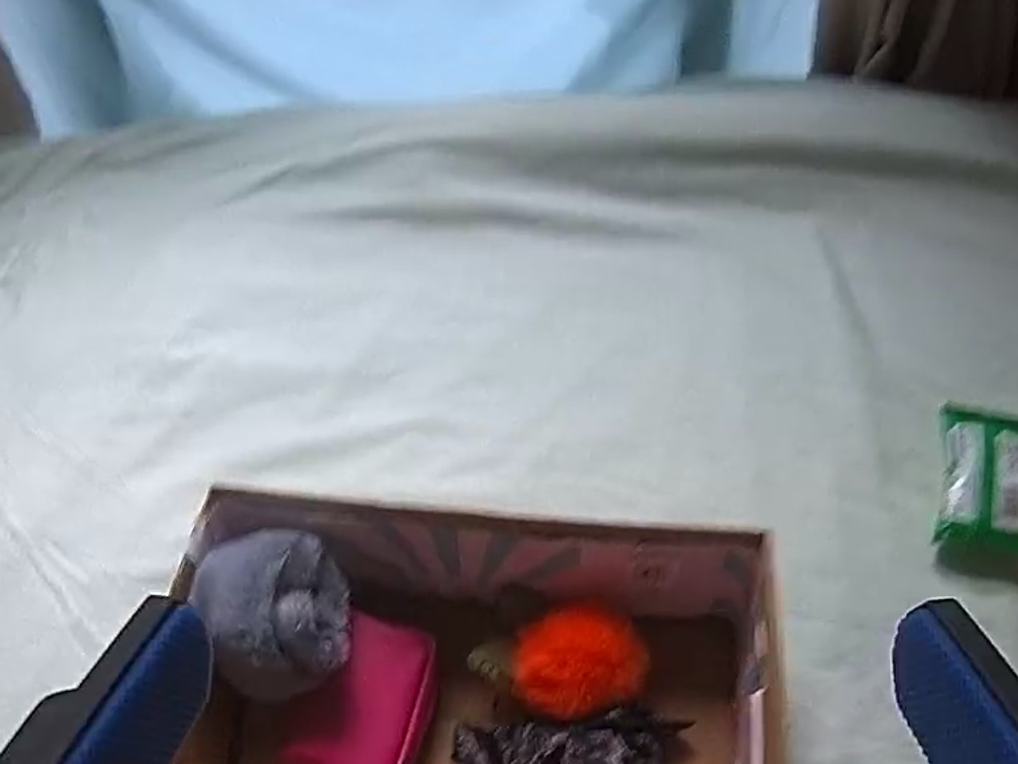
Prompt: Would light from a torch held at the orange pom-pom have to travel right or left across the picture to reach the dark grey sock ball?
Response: Left

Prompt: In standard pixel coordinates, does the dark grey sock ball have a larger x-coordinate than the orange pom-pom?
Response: No

